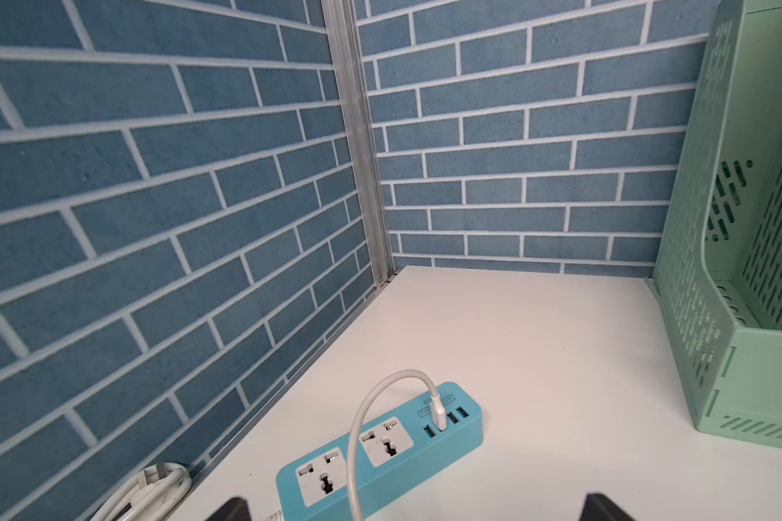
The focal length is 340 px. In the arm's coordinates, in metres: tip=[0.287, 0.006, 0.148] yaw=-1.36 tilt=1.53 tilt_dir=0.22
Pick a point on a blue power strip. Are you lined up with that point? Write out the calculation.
Blue power strip: pixel (383, 462)
Where the gripper would land, going straight down: below the picture
Error right in the picture: about -0.033 m
Error up in the picture: about 0.099 m
Picture right, in the arm's axes = (cos(yaw), sin(yaw)) = (cos(-1.36), sin(-1.36)) = (0.209, -0.978)
Picture up, in the arm's axes = (-sin(yaw), cos(yaw)) = (0.978, 0.209)
Move = error right * picture right + error up * picture up = -0.033 * (0.209, -0.978) + 0.099 * (0.978, 0.209) = (0.090, 0.053) m
Target = tip + move = (0.287, 0.006) + (0.090, 0.053) = (0.377, 0.059) m
Length of the move = sqrt(0.090^2 + 0.053^2) = 0.104 m
Lined up (within 0.02 m)? 0.104 >= 0.02, so no
